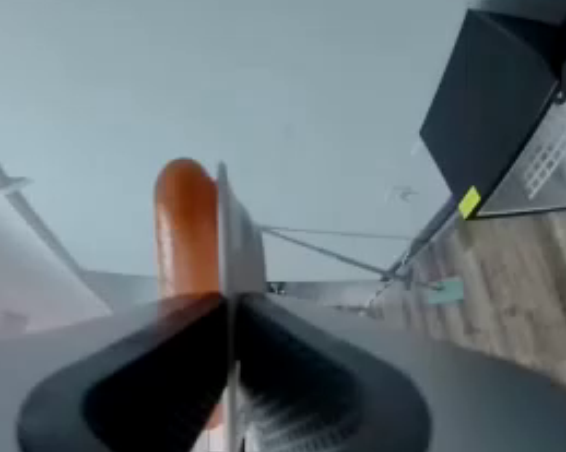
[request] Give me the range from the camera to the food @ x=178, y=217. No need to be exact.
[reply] That's 12 centimetres.
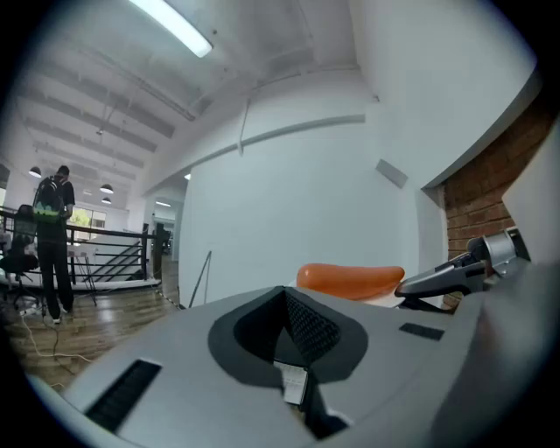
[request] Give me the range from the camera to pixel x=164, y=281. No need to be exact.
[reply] That's 223 centimetres.
